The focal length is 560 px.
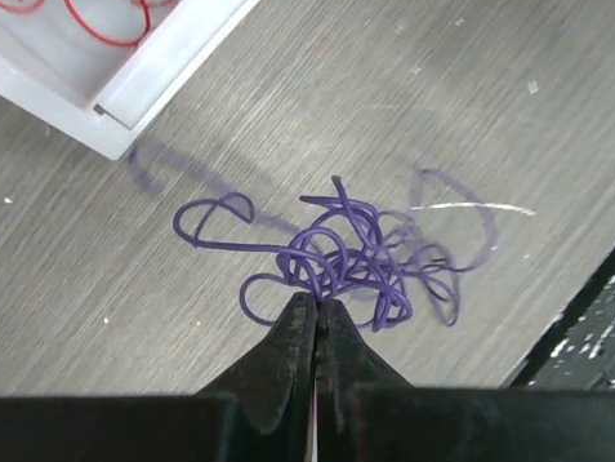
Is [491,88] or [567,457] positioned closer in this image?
[567,457]

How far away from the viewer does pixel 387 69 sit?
28.8 centimetres

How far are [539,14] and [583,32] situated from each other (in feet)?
0.100

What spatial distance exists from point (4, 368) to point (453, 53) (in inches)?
10.97

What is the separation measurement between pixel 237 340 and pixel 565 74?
23.6 centimetres

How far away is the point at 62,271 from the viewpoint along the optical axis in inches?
10.71

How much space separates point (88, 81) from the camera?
0.252 meters

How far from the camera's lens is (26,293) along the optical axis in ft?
0.886

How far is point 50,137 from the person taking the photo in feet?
0.849

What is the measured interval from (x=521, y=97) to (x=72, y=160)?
23.8 centimetres

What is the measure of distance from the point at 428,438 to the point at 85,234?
0.868 feet

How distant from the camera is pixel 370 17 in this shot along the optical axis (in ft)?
0.921

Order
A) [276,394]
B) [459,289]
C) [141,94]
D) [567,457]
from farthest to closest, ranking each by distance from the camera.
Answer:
1. [459,289]
2. [141,94]
3. [276,394]
4. [567,457]

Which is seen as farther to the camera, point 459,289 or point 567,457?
point 459,289

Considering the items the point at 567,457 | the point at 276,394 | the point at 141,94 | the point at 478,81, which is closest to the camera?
the point at 567,457

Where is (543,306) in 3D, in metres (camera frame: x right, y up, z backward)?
(0.147, -0.047, -0.342)

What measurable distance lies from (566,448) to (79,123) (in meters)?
0.214

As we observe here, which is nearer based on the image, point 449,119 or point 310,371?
point 310,371

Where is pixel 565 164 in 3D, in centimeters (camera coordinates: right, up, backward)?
(15.2, 3.9, -32.4)

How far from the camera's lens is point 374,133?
0.964 ft

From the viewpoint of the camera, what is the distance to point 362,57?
0.932ft

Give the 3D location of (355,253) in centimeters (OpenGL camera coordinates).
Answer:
(2.6, -1.2, -30.3)

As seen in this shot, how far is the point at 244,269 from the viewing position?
293 mm
